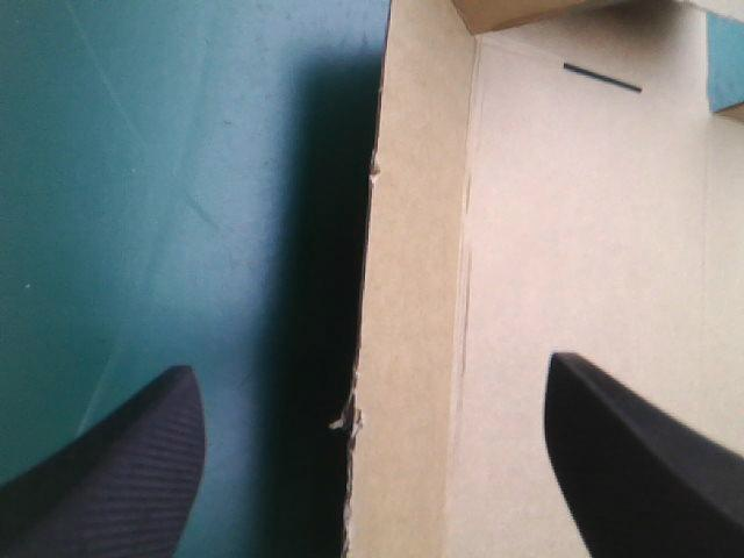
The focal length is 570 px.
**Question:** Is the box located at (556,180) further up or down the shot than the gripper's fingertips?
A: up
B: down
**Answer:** A

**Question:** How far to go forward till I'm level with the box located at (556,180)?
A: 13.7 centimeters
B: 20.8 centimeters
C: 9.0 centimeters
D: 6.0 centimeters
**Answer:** B

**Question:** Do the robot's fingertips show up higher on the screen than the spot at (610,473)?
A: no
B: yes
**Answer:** B

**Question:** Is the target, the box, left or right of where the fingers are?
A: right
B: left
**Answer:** A

